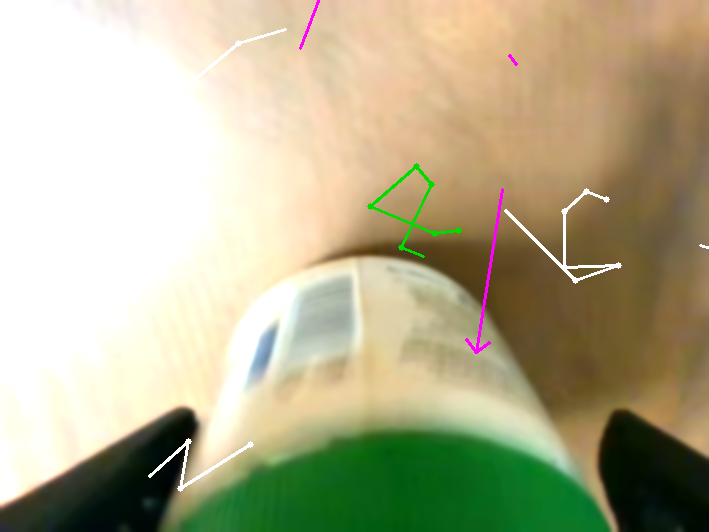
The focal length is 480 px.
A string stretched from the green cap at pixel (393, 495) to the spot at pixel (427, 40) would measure 8.8 centimetres.
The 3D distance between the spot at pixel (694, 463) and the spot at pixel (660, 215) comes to 7.1 centimetres.
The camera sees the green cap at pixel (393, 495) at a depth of 5.6 centimetres.
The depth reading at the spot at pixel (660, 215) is 11.6 centimetres.
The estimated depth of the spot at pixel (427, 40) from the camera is 10.1 centimetres.
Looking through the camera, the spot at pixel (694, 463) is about 6.6 centimetres away.
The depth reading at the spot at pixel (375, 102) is 10.5 centimetres.
